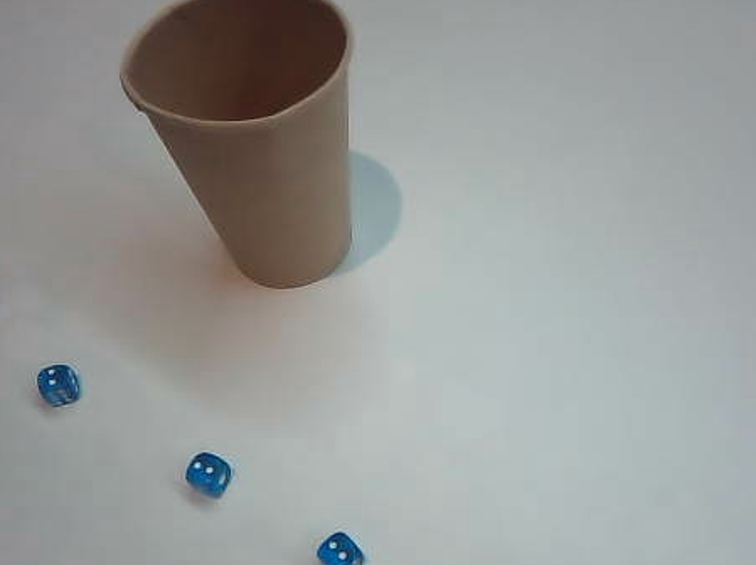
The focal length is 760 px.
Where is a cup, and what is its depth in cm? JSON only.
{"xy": [236, 73], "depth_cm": 28.6}
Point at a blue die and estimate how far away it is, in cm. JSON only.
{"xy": [337, 552], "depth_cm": 24.3}
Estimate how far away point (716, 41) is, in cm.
36.6
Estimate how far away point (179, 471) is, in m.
0.277
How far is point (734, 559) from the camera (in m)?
0.241
